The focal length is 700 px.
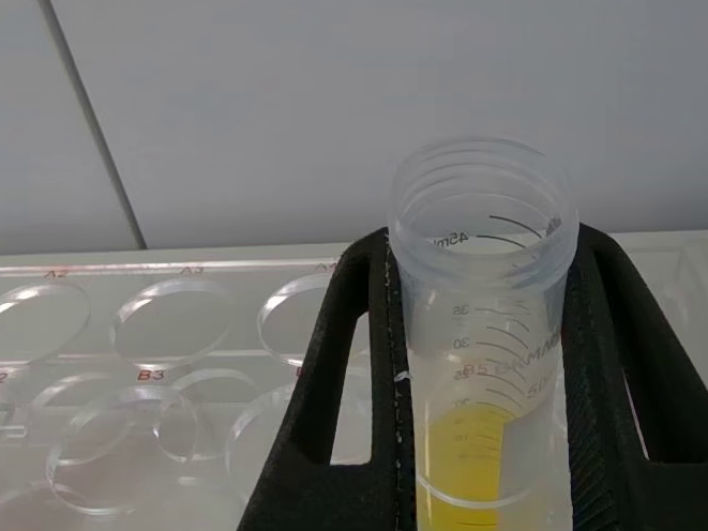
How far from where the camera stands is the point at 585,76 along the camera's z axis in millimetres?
267

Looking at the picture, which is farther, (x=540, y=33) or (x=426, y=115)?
(x=426, y=115)

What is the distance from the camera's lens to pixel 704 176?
0.952ft

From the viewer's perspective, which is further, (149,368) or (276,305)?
(276,305)

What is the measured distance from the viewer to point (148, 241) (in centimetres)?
33.2

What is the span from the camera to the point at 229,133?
29.4 cm

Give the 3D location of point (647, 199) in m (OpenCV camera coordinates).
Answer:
(0.131, -0.029, 0.300)

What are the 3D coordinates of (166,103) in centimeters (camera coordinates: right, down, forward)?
(-7.4, -6.5, 28.8)

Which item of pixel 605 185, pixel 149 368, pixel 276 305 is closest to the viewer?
pixel 149 368

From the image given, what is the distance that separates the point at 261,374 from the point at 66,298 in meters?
0.104

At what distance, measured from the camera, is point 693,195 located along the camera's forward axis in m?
0.297

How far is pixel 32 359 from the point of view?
0.874 ft

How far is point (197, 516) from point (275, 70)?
0.165 metres

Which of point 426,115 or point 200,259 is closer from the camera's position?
point 426,115

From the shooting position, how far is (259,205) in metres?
0.314

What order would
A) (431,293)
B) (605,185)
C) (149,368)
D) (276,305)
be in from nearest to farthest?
1. (431,293)
2. (149,368)
3. (276,305)
4. (605,185)

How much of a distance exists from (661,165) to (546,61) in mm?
72

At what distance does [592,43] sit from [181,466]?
0.208 metres

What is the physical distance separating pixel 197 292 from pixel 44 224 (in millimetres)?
95

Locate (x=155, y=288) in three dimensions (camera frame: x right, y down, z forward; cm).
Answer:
(-7.9, 0.9, 29.1)

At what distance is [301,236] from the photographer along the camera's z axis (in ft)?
1.052

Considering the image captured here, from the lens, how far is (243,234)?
0.324 metres

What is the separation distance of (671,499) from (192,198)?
0.868 ft
